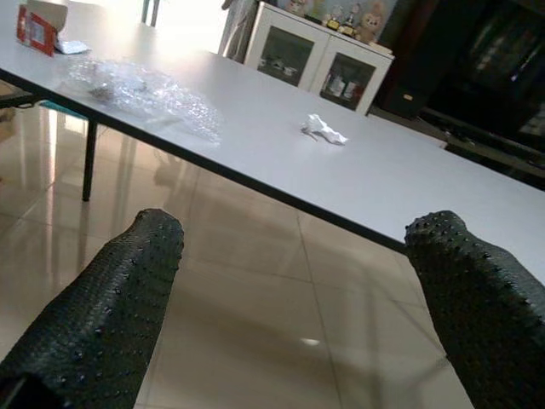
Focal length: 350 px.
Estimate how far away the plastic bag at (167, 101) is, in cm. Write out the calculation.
Actual size ~ 21.6 cm
Endpoints: (69, 67), (221, 120)
Apparent size = sqrt((221 - 69)**2 + (120 - 67)**2) = 161 px
Depth = focal length * actual size / apparent size = 350 * 21.6 / 161 = 47.0 cm
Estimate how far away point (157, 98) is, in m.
0.458
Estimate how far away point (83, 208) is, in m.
1.197
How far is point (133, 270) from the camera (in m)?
0.070
